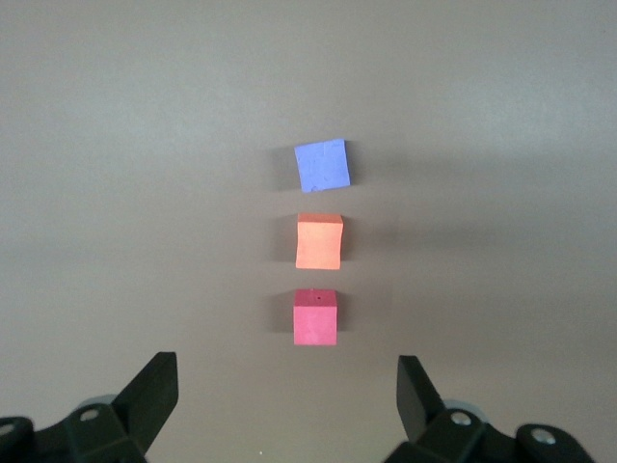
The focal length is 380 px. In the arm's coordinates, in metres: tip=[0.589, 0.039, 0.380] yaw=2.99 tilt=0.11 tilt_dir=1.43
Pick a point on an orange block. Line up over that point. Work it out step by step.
Orange block: at (320, 231)
Going straight down, the gripper lands at: (303, 232)
Gap right in the image: about 0.022 m
Gap up in the image: about 0.001 m
Image right, in the arm's axes = (cos(yaw), sin(yaw)) = (cos(2.99), sin(2.99)) = (-0.989, 0.151)
Image up, in the arm's axes = (-sin(yaw), cos(yaw)) = (-0.151, -0.989)
Move = gap right * image right + gap up * image up = 0.022 * (-0.989, 0.151) + 0.001 * (-0.151, -0.989) = (-0.022, 0.002) m
New position = tip + move = (0.589, 0.039) + (-0.022, 0.002) = (0.567, 0.041) m
Length of the move = sqrt((-0.022)^2 + 0.002^2) = 0.022 m
Lined up before moving (within 0.02 m)? 0.022 >= 0.02, so no
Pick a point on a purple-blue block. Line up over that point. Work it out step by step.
Purple-blue block: at (322, 161)
Going straight down, the gripper lands at: (303, 232)
Gap right in the image: about 0.026 m
Gap up in the image: about 0.091 m
Image right, in the arm's axes = (cos(yaw), sin(yaw)) = (cos(2.99), sin(2.99)) = (-0.989, 0.151)
Image up, in the arm's axes = (-sin(yaw), cos(yaw)) = (-0.151, -0.989)
Move = gap right * image right + gap up * image up = 0.026 * (-0.989, 0.151) + 0.091 * (-0.151, -0.989) = (-0.039, -0.086) m
New position = tip + move = (0.589, 0.039) + (-0.039, -0.086) = (0.550, -0.047) m
Length of the move = sqrt((-0.039)^2 + (-0.086)^2) = 0.094 m
Lined up before moving (within 0.02 m)? 0.094 >= 0.02, so no
